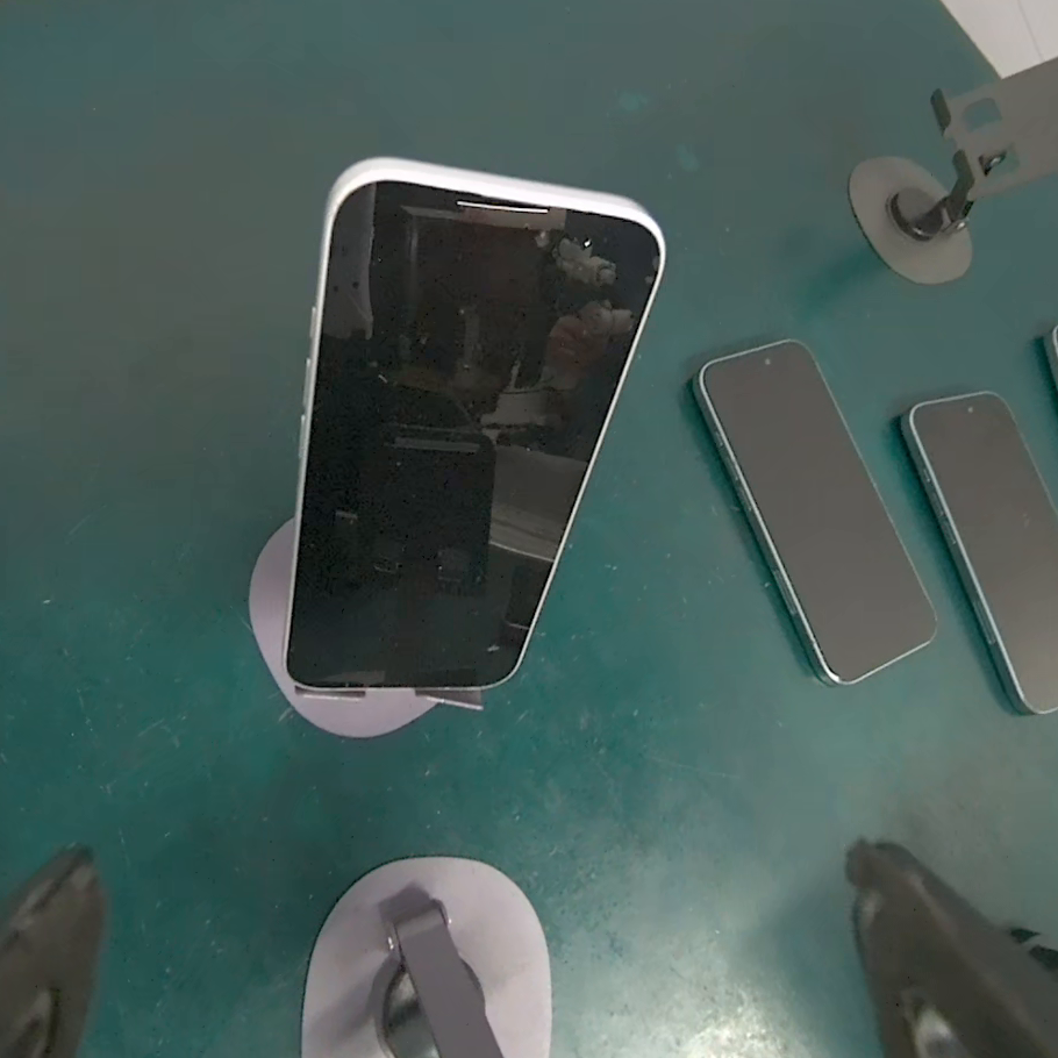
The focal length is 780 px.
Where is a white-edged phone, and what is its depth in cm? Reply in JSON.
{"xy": [486, 283], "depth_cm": 15.9}
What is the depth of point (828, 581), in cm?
34.8
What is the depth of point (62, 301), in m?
0.29
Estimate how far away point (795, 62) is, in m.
0.48
